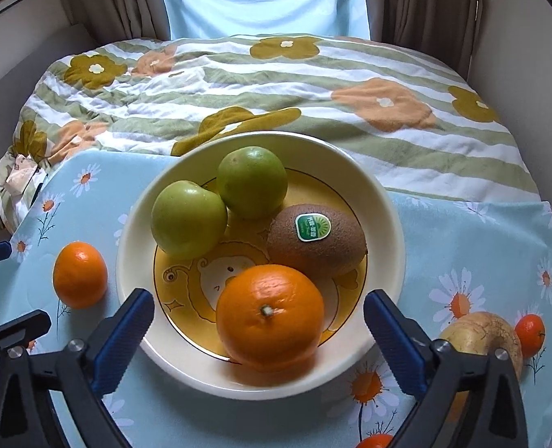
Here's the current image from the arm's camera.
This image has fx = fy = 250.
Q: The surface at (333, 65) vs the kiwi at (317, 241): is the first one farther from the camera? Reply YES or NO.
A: YES
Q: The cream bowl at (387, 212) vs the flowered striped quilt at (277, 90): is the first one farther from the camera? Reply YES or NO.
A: NO
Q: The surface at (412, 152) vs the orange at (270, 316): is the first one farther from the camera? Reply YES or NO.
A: YES
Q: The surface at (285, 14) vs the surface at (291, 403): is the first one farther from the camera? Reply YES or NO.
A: YES
